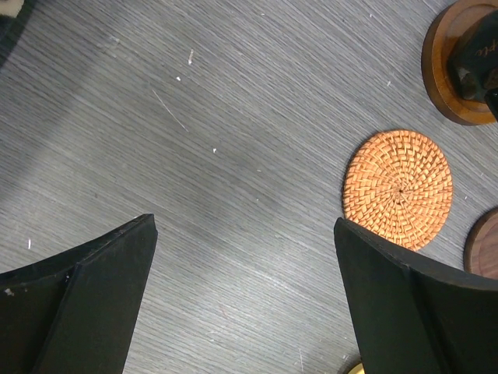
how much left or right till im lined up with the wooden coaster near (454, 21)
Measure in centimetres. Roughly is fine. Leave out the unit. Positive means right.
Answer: +17
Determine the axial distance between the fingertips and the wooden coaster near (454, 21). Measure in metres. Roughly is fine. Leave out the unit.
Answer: 0.18
